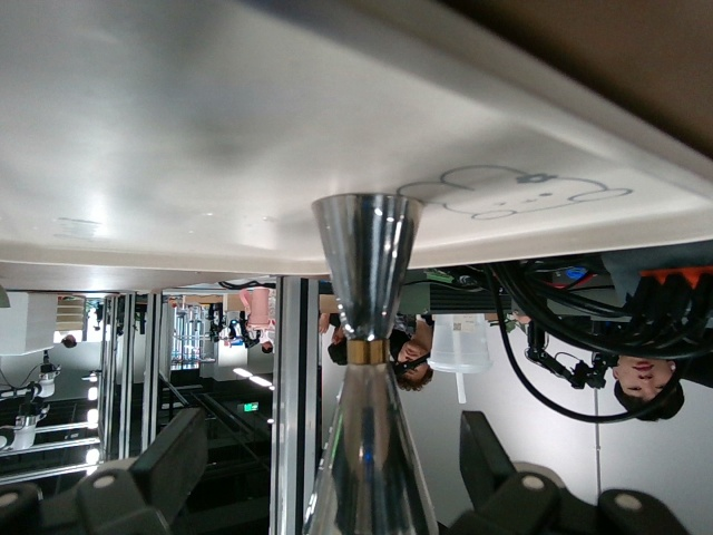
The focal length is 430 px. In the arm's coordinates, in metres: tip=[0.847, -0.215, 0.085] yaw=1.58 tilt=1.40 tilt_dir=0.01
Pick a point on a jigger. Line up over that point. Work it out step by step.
Jigger: pixel (368, 279)
Going straight down, the gripper lands at: (331, 213)
Error right in the picture ≈ 0.014 m
Error up in the picture ≈ 0.022 m, ignoring height (the point only appears below the landing spot because of the viewpoint)
Picture right, in the arm's axes = (cos(yaw), sin(yaw)) = (cos(1.58), sin(1.58)) = (-0.009, 1.000)
Picture up, in the arm's axes = (-sin(yaw), cos(yaw)) = (-1.000, -0.009)
Move = error right × picture right + error up × picture up = 0.014 × (-0.009, 1.000) + 0.022 × (-1.000, -0.009) = (-0.022, 0.014) m
New position = tip + move = (0.847, -0.215) + (-0.022, 0.014) = (0.825, -0.201) m
Length of the move = √((-0.022)² + 0.014²) = 0.026 m
Lined up to begin with (within 0.02 m)? 0.026 ≥ 0.02, so no
